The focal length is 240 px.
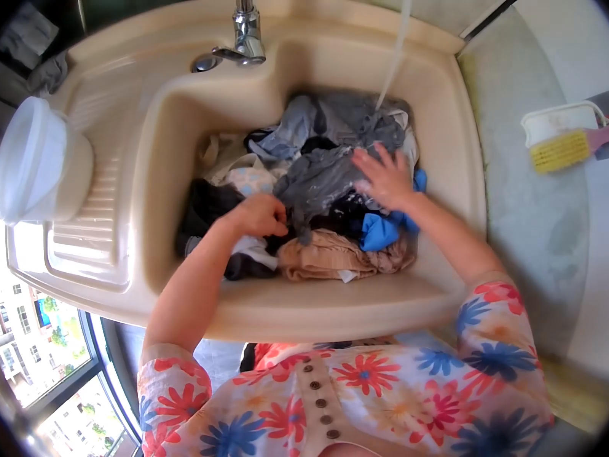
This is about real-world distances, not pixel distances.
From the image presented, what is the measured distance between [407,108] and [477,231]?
0.349 m

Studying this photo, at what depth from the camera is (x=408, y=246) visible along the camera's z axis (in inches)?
19.39

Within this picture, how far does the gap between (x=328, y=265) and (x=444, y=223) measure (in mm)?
225

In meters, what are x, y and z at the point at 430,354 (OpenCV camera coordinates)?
(0.133, 0.136, 0.197)

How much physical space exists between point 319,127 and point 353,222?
0.687 ft

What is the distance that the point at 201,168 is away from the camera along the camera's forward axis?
0.453 metres

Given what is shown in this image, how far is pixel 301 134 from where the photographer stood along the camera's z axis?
0.455 m

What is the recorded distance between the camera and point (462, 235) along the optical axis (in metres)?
0.334

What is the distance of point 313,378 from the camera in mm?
220

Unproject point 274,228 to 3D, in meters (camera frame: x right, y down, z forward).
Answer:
(-0.047, 0.000, 0.369)

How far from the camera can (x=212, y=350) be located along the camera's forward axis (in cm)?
117.1

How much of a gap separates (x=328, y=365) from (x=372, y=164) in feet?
1.201

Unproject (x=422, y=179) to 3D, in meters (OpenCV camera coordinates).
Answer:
(0.261, -0.106, 0.464)

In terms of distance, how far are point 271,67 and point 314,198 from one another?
0.841 feet

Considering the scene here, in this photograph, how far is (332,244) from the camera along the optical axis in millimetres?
426

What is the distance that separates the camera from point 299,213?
1.355 feet

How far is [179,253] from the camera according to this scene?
38.7cm

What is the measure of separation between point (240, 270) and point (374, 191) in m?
0.287
